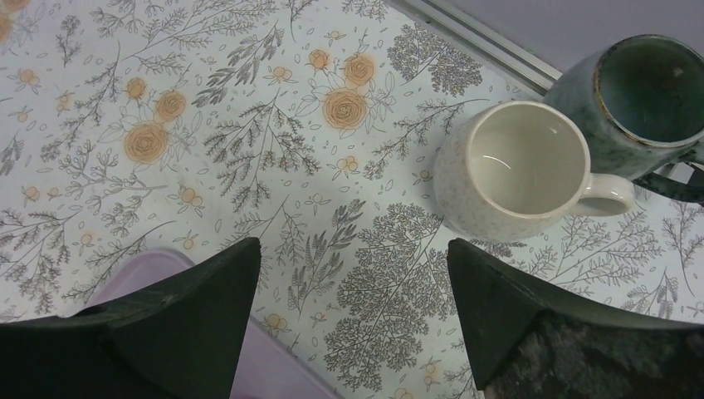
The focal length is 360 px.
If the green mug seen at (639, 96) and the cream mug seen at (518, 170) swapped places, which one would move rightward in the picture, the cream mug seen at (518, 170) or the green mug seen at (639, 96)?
The cream mug.
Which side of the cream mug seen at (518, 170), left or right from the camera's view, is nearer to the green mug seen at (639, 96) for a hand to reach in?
Right.
